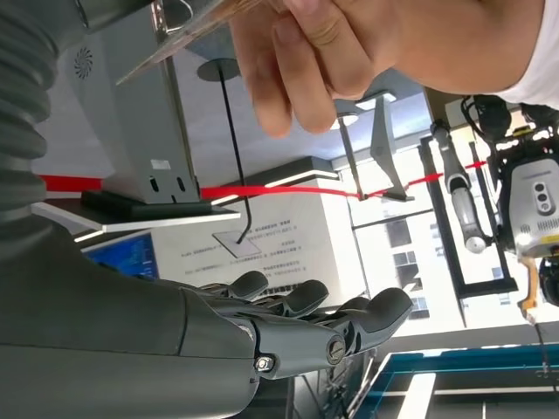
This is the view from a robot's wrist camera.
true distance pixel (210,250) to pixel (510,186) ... 13 ft
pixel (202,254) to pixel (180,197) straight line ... 13 ft
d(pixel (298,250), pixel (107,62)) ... 12 ft
